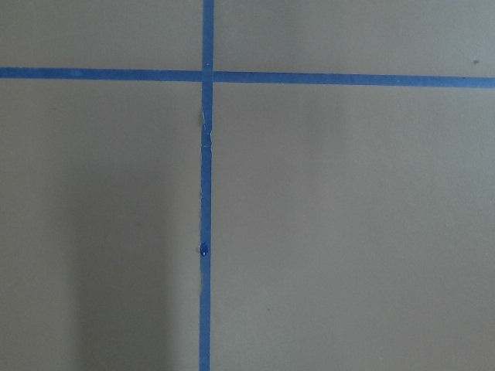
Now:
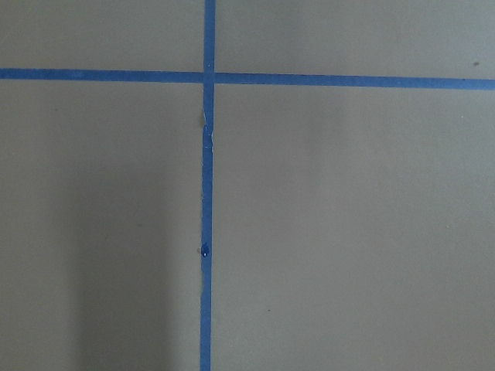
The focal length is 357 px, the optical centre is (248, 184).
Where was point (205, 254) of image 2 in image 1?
[204, 253]
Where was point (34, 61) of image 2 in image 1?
[32, 60]
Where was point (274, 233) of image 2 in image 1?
[274, 232]
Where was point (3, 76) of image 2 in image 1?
[1, 75]
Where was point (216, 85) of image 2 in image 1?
[214, 84]
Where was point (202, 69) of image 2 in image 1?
[200, 68]
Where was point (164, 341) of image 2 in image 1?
[163, 340]
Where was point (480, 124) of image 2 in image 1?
[480, 122]
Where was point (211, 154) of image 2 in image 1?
[210, 153]
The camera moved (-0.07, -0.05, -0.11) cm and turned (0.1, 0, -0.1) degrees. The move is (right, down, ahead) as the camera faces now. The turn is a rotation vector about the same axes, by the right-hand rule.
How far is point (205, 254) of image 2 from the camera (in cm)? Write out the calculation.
In image 1: (204, 253)
Lens distortion: small
Without the rotation = (204, 253) rotated by (-0.1, 0, 0.1) degrees = (204, 254)
Disparity in x = 204 − 205 = -1 px, too small to triangulate
Estimated depth ≈ 33.7 cm
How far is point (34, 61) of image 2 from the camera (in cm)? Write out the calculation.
In image 1: (32, 60)
Lens distortion: small
Without the rotation = (32, 60) rotated by (-0.1, 0, 0.1) degrees = (32, 60)
Disparity in x = 32 − 34 = -2 px, too small to triangulate
Estimated depth ≈ 32.6 cm
